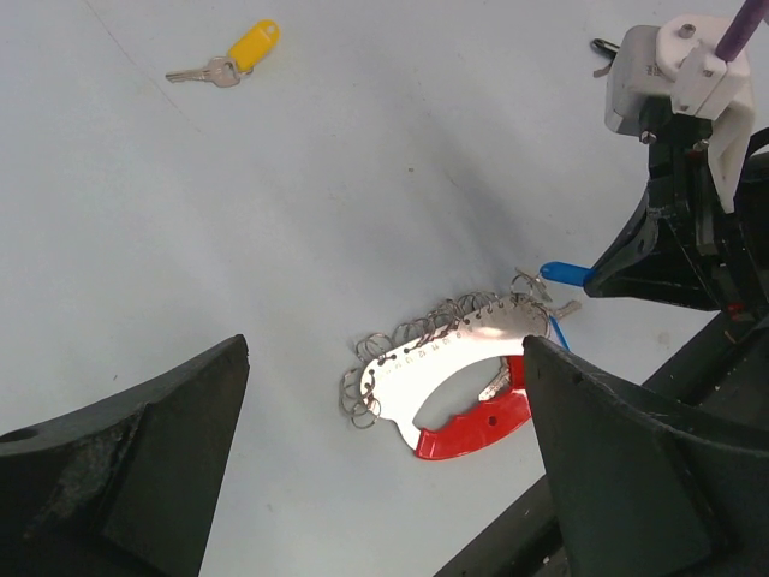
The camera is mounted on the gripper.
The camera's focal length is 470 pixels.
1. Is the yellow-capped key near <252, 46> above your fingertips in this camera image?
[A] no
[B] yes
B
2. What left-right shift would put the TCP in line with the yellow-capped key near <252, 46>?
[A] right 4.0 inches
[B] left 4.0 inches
B
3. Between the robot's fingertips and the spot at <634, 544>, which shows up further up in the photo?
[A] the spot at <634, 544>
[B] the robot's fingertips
B
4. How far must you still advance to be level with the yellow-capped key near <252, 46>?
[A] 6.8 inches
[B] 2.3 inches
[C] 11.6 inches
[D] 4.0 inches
C
